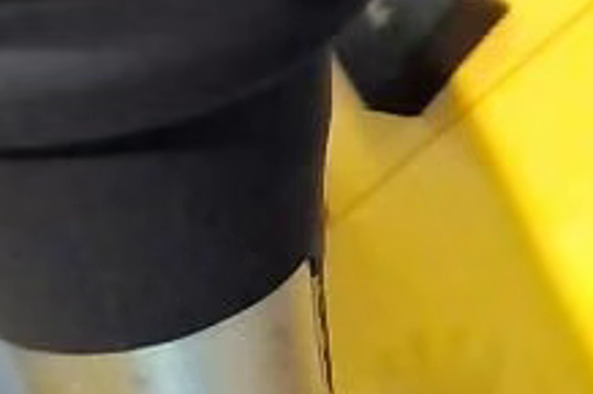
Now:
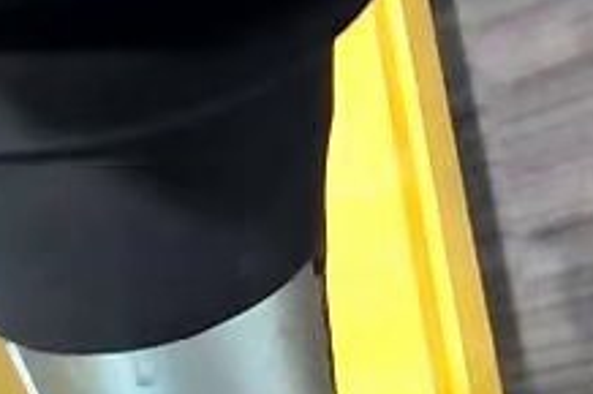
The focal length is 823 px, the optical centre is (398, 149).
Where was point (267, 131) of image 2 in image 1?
on the gripper
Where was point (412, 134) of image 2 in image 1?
out of view
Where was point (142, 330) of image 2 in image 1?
on the gripper
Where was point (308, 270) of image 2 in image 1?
on the gripper
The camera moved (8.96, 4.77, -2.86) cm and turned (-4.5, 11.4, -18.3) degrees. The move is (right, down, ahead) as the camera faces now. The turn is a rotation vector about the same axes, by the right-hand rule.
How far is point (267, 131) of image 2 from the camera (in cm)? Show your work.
Same point in image 1: it moves with the camera, so can't triangulate
Estimated depth ≈ 6.3 cm
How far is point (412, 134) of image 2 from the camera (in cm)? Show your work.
Same point in image 1: out of view, so can't triangulate
Estimated depth ≈ 50.1 cm
